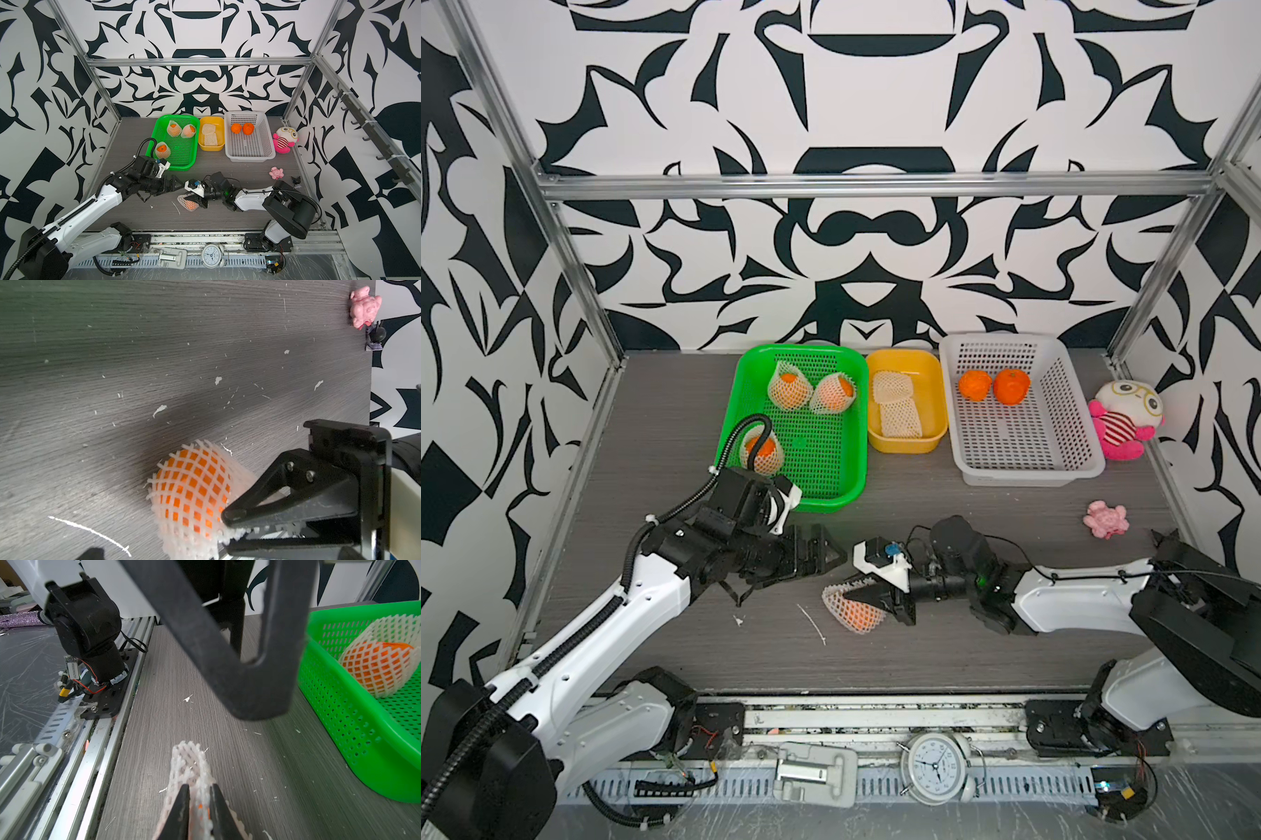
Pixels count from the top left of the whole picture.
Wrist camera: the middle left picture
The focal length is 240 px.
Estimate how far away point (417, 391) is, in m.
0.595
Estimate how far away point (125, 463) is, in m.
0.198
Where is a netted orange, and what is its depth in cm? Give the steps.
Pixel: (192, 491)
Endpoints: (162, 545), (235, 461)
Size in pixels = sqrt((235 - 162)^2 + (545 - 461)^2) = 111 px
True size ≈ 8.3 cm
Depth = focal length * true size / size in pixels = 240 * 8.3 / 111 = 17.9 cm
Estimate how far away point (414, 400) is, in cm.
60.6
